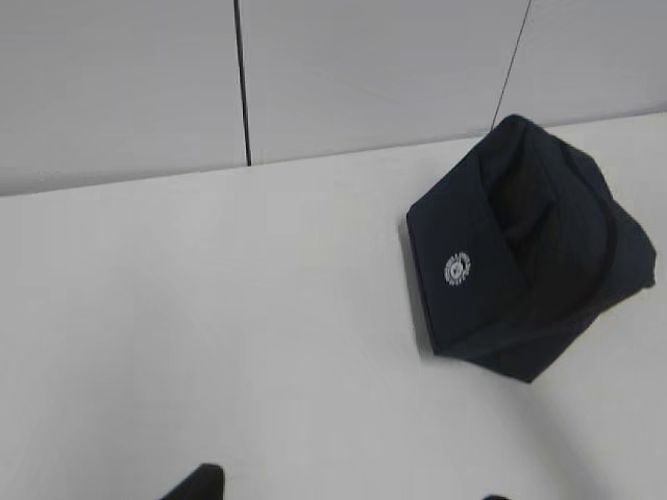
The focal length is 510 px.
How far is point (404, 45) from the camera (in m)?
0.67
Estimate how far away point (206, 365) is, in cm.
55.5
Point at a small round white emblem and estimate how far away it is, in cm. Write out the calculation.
Pixel: (458, 267)
Endpoints: (447, 282), (467, 255)
Apparent span = sqrt((467 - 447)^2 + (282 - 255)^2) = 34 px
True span: about 3.6 cm
Depth = focal length * true span / apparent span = 510 * 3.6 / 34 = 54.0 cm
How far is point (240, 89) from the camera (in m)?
0.66
